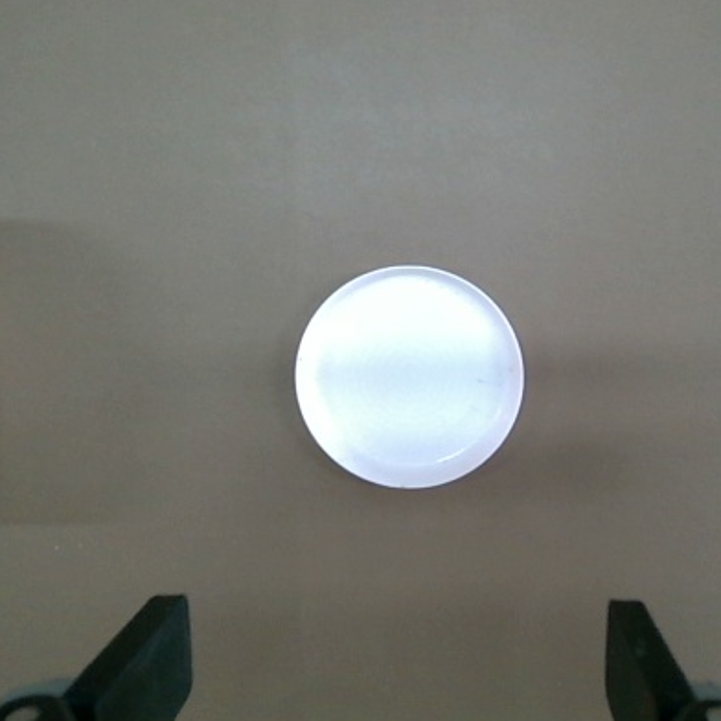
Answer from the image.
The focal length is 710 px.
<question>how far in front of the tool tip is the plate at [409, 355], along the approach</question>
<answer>0.433 metres</answer>
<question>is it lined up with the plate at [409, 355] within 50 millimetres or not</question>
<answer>yes</answer>
